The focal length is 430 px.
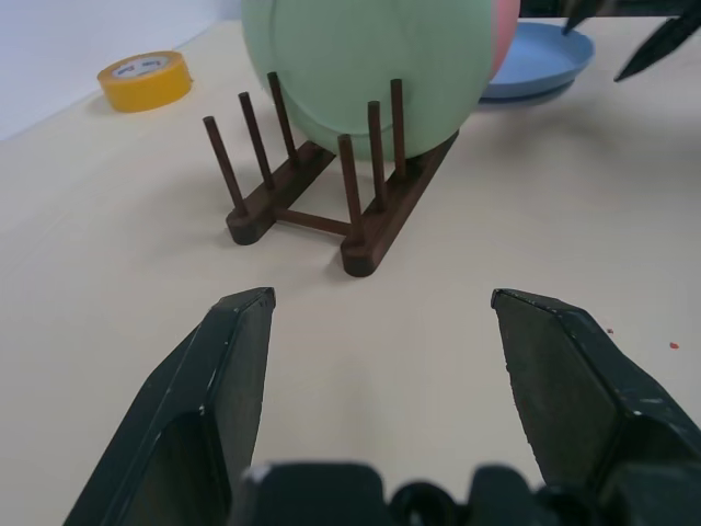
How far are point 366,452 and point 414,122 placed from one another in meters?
0.196

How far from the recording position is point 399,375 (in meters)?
0.206

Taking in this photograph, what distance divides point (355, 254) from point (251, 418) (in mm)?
176

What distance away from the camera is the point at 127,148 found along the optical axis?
42.9 centimetres

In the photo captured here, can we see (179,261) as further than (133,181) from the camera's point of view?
No

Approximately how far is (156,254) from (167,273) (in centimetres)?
2.4

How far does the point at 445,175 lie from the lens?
0.326 meters

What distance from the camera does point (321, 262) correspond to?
0.272 m

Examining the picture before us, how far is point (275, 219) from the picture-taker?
0.305 metres

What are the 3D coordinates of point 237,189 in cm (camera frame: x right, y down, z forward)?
(-7.1, -5.0, 27.8)

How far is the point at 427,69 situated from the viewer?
0.817ft

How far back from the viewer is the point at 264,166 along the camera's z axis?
0.976 ft

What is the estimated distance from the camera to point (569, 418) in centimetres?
7.1

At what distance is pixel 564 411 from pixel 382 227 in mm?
199

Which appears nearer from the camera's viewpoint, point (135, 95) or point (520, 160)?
point (520, 160)

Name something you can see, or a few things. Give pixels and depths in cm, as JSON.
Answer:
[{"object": "rack", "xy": [290, 184], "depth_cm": 31.7}]

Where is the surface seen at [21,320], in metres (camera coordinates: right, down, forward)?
(-0.203, 0.033, 0.268)
